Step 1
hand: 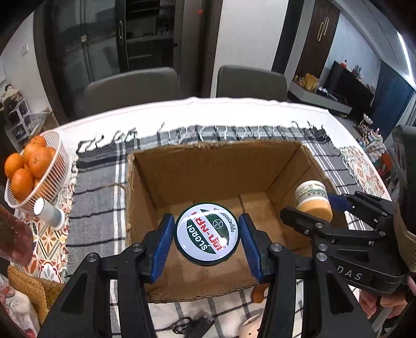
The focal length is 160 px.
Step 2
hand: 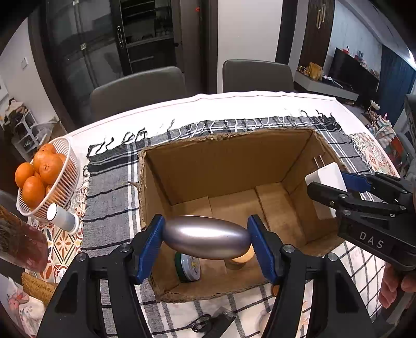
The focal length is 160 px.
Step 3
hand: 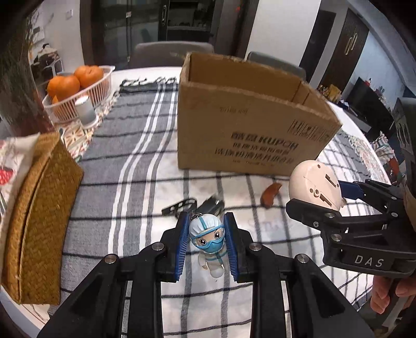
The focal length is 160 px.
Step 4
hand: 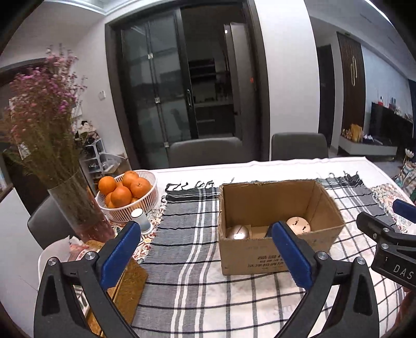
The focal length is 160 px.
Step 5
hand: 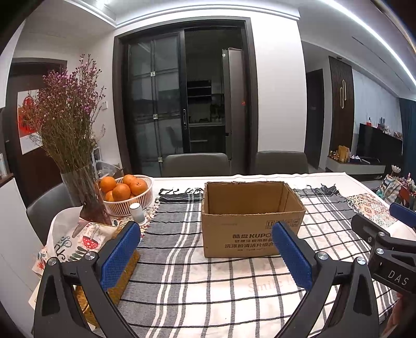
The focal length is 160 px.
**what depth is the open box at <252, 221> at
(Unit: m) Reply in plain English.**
From the viewpoint of this photo, the open box at <252, 221> is 0.311 m away.

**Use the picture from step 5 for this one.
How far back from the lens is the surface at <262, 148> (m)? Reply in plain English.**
The camera sees the surface at <262, 148> at a depth of 1.620 m.

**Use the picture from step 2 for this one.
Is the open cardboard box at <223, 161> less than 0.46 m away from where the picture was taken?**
Yes.

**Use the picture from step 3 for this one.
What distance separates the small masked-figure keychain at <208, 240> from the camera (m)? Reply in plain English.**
Seen from the camera, the small masked-figure keychain at <208, 240> lies at a depth of 0.102 m.

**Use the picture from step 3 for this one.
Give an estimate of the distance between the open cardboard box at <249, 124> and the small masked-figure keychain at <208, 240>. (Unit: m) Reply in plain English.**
Going straight from the open cardboard box at <249, 124> to the small masked-figure keychain at <208, 240> covers 0.138 m.

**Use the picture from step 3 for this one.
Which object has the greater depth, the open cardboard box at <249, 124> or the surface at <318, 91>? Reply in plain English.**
Of the open cardboard box at <249, 124> and the surface at <318, 91>, the camera is farther from the surface at <318, 91>.

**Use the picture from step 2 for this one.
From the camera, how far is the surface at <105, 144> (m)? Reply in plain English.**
The estimated depth of the surface at <105, 144> from the camera is 0.390 m.

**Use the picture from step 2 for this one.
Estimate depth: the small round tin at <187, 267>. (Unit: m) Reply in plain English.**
Along the camera's viewing axis, the small round tin at <187, 267> is 0.175 m out.

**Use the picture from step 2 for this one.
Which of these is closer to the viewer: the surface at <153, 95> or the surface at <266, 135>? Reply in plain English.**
Between the surface at <153, 95> and the surface at <266, 135>, the one closer to the camera is the surface at <266, 135>.

